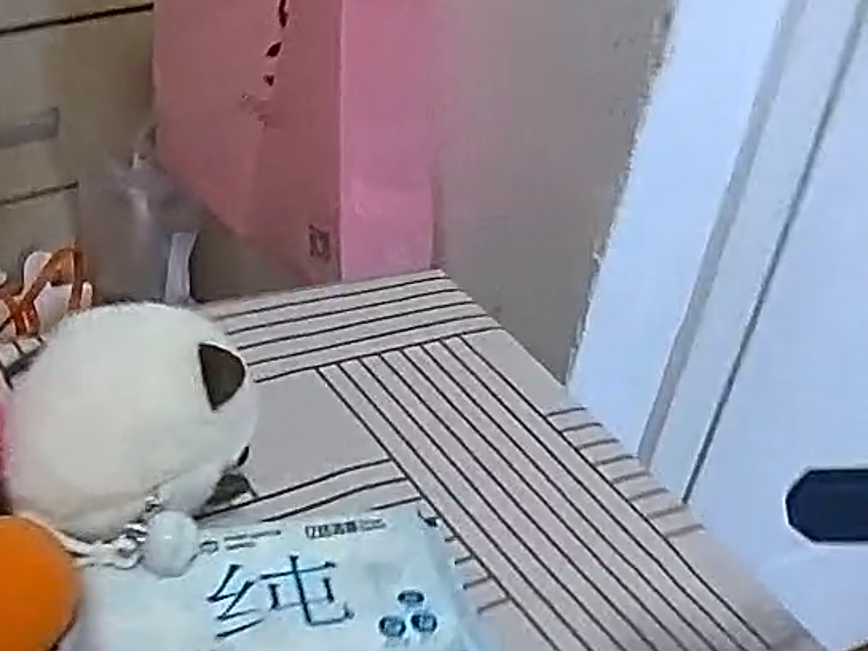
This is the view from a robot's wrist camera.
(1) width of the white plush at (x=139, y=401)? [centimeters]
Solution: 7.7
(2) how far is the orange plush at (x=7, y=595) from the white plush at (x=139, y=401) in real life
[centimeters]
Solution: 6.9
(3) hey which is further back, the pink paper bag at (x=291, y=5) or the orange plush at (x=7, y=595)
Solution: pink paper bag
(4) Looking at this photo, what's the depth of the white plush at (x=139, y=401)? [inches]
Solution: 13.4
